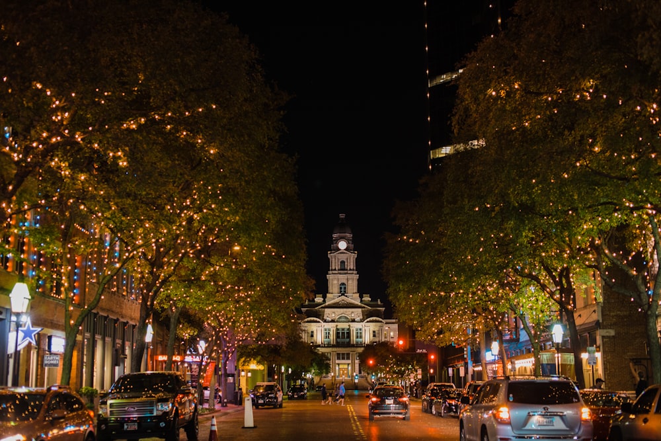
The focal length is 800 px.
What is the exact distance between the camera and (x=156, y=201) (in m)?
22.3

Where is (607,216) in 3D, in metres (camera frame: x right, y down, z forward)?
(7.45, -0.11, 21.44)

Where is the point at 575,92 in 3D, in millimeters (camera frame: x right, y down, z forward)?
(5560, -2911, 18062)

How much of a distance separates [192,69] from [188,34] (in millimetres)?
855

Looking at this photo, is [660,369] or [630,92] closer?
[630,92]

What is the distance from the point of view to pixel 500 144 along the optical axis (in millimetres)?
20562

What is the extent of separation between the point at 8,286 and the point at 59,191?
9426 mm

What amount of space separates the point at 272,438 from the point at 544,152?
1211cm

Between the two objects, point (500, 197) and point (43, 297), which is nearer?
point (500, 197)

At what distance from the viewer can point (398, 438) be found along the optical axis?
934 inches

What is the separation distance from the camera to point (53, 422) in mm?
13758

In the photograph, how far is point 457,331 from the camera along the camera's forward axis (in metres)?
53.7

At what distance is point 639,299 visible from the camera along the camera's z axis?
76.0ft

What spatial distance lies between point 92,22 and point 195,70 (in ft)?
9.75

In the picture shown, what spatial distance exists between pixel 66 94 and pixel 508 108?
10.5 m

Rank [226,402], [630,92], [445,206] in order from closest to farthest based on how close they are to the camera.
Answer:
[630,92] < [445,206] < [226,402]

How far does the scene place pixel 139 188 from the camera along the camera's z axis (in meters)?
19.9

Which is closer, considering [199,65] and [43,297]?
[199,65]

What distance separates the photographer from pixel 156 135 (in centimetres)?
1962

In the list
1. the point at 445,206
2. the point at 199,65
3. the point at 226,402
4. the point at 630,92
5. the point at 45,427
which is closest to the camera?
the point at 45,427

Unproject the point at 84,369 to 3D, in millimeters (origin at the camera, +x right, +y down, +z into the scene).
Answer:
(-12201, 7390, 39531)

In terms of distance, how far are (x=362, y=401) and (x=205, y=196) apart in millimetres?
51386

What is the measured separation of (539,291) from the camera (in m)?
35.5
